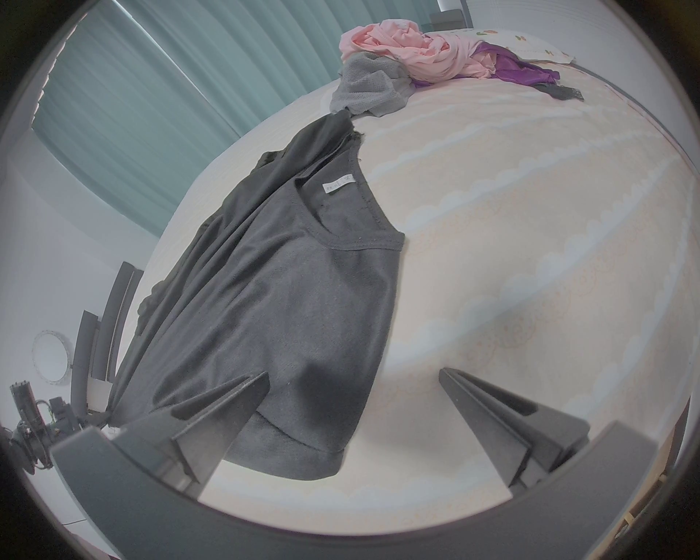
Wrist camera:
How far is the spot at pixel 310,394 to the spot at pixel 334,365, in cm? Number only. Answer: 2.4
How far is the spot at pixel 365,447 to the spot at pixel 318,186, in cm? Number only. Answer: 21.5
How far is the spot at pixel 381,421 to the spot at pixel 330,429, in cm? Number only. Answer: 3.0
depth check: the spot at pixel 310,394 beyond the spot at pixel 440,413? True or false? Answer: True
